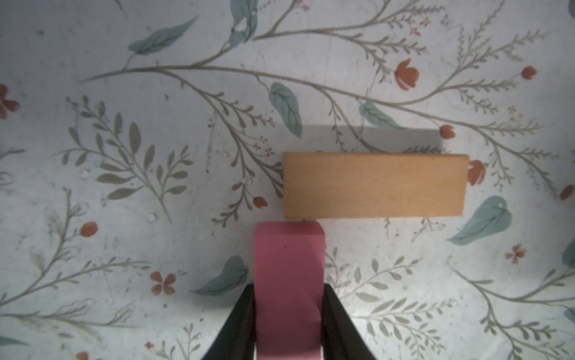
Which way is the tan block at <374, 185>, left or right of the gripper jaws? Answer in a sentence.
To grasp the tan block at <374, 185>, the jaws have to slide right.
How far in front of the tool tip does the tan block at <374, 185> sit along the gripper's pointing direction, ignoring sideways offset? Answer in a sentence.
In the gripper's forward direction, the gap from the tips to the tan block at <374, 185> measures 0.8 cm.
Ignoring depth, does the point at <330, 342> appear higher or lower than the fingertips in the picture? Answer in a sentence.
In the picture, the point at <330, 342> appears lower than the fingertips.
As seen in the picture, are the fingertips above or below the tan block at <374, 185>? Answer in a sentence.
In the picture, the fingertips are below the tan block at <374, 185>.
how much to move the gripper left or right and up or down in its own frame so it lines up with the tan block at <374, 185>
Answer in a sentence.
The in-plane displacement from the gripper axis to the tan block at <374, 185> amounts to 3.4 cm right and 5.0 cm up.
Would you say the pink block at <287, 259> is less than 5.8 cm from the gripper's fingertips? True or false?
True
